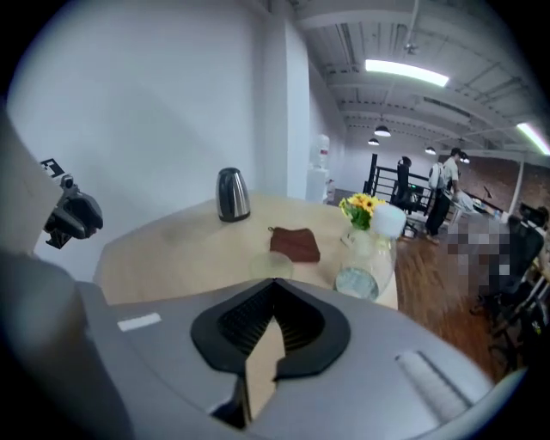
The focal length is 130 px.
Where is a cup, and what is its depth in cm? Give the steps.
Position in the image: (272, 265)
Edge pixels: (248, 265), (293, 264)
Size in the image = √((293 - 248)² + (265 - 264)²) = 45 px
Actual size ≈ 8.2 cm
Distance from the camera = focal length · actual size / size in the image = 130 · 8.2 / 45 = 23.7 cm
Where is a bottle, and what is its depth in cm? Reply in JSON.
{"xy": [362, 259], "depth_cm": 12.4}
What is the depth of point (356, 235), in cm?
36.0
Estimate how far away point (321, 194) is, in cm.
179.0
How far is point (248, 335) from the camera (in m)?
0.07
